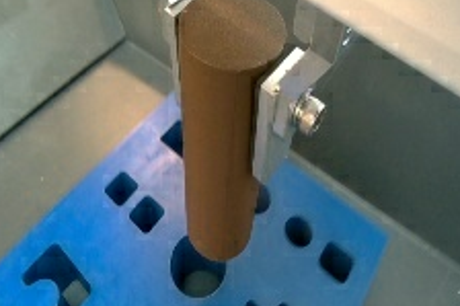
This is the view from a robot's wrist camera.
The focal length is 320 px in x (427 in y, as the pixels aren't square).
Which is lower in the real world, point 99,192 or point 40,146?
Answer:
Point 40,146.
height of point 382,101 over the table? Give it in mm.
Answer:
Around 80 mm.
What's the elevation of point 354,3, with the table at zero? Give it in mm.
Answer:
Around 229 mm.
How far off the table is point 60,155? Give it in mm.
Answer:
Around 0 mm.
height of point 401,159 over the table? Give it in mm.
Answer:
Around 49 mm.
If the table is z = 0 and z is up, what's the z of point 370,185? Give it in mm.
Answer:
Around 15 mm.
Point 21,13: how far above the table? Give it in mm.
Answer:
Around 60 mm.
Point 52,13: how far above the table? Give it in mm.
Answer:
Around 49 mm.
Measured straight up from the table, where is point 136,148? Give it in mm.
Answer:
Around 50 mm.
